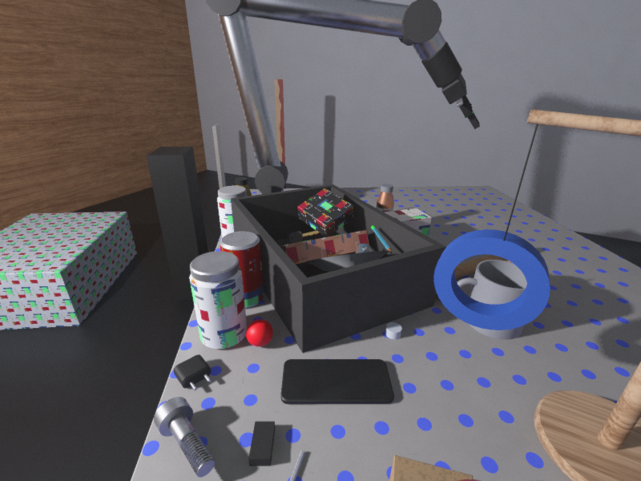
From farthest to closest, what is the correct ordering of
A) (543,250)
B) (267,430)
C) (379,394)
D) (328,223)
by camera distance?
(543,250) → (328,223) → (379,394) → (267,430)

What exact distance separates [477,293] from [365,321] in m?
0.183

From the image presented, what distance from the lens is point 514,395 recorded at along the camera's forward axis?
0.444 m

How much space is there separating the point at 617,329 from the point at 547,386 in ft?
0.729

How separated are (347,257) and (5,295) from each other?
1.812 metres

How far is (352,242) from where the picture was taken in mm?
683

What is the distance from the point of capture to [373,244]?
72.5 centimetres

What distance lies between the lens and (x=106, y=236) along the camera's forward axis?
1.962m

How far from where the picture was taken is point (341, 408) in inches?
16.61

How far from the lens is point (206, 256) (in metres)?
0.490

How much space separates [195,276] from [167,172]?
4.247 feet

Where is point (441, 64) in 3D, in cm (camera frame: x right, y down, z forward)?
(27.7, -40.4, 78.2)

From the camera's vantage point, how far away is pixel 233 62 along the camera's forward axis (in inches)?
32.12

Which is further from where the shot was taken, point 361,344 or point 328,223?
point 328,223

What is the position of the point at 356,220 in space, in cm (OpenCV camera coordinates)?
(8.2, -4.4, 76.7)

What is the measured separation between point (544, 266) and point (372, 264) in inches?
8.54

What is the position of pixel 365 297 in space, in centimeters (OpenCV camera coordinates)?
(6.9, 8.7, 51.9)

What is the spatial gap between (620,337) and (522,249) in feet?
1.228

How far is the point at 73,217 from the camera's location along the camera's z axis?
82.93 inches

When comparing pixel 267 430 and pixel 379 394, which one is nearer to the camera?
pixel 267 430

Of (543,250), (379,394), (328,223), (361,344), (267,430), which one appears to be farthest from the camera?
(543,250)

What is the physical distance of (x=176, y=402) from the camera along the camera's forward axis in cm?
38.4

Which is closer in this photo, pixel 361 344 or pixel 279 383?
pixel 279 383
